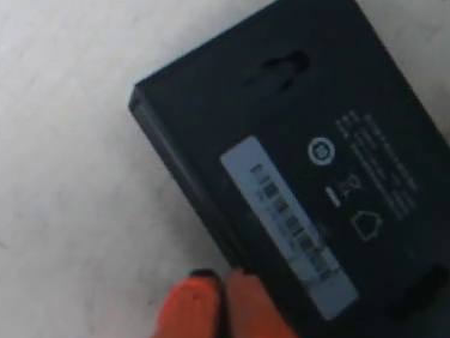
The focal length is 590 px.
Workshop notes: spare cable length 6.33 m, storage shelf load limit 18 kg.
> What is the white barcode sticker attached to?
The barcode sticker is on the black rectangular device.
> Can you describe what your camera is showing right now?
A black rectangular device with a label and printed symbols lies on a pale surface, with orange-red gripper tips at the bottom edge of the view.
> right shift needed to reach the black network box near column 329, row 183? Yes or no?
yes
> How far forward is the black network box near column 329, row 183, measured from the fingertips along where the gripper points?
approx. 0.8 centimeters
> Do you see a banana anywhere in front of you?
No, there isn't one.
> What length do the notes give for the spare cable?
6.33 m
